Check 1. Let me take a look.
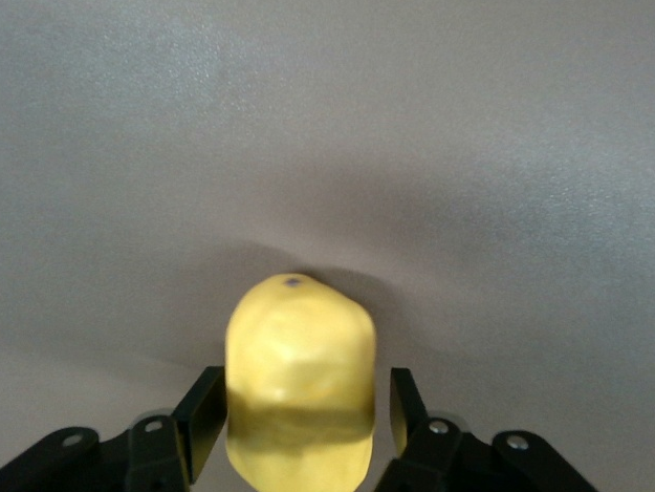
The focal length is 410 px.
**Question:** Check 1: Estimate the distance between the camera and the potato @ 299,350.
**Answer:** Approximately 126 millimeters.

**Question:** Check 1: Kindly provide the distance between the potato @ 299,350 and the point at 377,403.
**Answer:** About 62 millimeters, straight-line.

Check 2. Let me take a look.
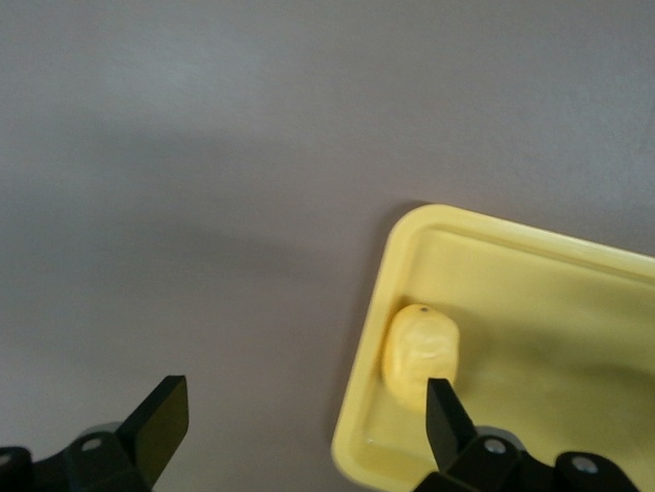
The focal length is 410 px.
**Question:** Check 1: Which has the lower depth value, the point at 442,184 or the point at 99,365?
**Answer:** the point at 442,184

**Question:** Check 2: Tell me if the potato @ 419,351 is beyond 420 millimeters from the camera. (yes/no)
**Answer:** no

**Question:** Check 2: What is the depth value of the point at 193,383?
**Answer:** 364 millimeters or so.

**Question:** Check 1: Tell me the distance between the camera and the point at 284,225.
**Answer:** Close to 151 millimeters.

